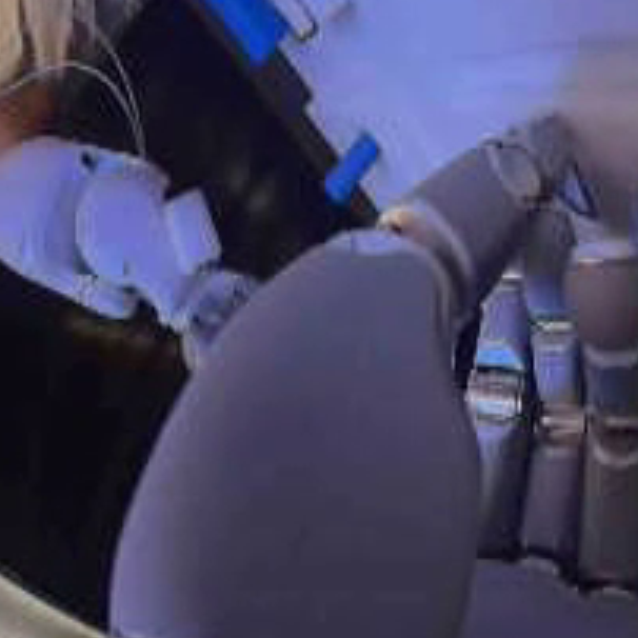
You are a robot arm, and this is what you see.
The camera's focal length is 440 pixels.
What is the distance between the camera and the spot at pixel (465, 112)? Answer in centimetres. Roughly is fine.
15 cm.
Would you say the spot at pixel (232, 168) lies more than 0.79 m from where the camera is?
No.
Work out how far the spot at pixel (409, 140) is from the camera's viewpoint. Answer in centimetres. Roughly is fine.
21 cm.
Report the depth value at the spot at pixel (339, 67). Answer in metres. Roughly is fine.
0.22 m.
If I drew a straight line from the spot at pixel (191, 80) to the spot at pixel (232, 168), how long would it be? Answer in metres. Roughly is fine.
0.11 m.
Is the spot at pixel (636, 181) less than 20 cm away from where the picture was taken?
Yes.
